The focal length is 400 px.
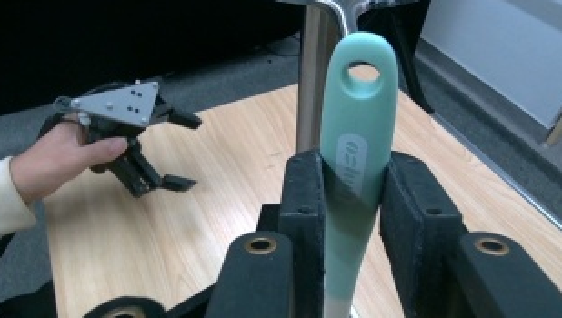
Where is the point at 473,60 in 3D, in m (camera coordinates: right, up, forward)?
(0.814, 0.415, 1.595)

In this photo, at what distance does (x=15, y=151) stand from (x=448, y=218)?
1.69 meters

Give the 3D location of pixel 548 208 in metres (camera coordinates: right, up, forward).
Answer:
(0.884, -0.163, 1.224)

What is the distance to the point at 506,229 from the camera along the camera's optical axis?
0.50 meters

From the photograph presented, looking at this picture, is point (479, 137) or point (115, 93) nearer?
point (115, 93)

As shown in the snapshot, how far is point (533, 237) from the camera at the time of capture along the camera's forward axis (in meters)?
0.49

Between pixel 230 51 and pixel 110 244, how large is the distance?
4.925ft

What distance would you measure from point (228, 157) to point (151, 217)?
0.14 meters

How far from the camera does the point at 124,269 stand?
0.48 metres

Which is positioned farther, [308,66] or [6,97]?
[6,97]

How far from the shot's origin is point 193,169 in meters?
0.59

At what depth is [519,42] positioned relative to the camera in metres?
1.38

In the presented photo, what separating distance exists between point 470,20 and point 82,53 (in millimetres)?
1518

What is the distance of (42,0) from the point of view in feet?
4.45

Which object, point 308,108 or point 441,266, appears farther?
point 308,108

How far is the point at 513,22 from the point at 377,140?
1.60 m

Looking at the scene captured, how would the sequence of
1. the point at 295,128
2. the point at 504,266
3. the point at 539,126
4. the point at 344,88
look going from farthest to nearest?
the point at 539,126
the point at 295,128
the point at 344,88
the point at 504,266

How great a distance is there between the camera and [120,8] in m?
1.50

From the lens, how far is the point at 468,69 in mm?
1638

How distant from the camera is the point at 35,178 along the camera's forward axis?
451mm

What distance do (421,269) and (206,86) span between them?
1784 millimetres

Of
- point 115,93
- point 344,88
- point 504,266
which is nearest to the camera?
point 504,266

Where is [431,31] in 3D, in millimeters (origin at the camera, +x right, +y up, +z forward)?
(693, 584, 1751)
